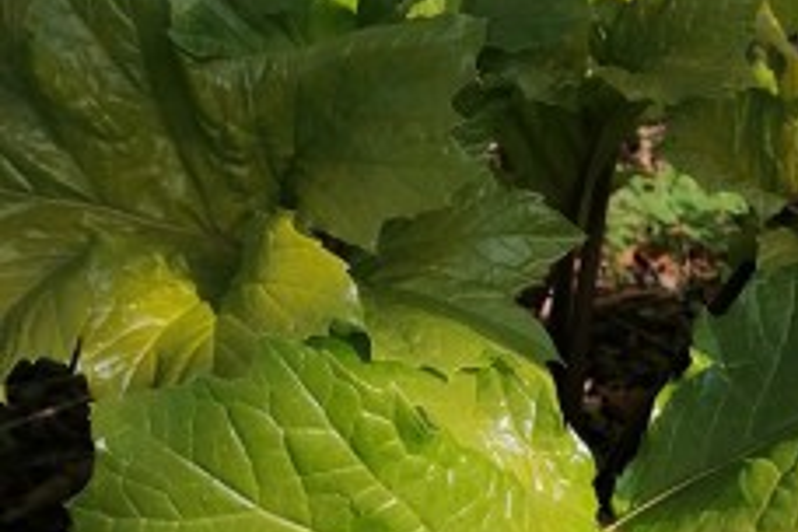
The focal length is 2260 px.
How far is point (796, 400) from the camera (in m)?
0.941
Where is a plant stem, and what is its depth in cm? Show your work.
Pixel: (586, 295)
Opposite edges: (568, 421), (603, 162)
Size in pixels = sqrt((603 - 568)^2 + (421 - 162)^2) = 261 px
True size ≈ 13.1 cm
Depth = focal length * true size / size in pixels = 2260 * 13.1 / 261 = 113.4 cm
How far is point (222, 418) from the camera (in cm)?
87.7
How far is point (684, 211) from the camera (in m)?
1.524
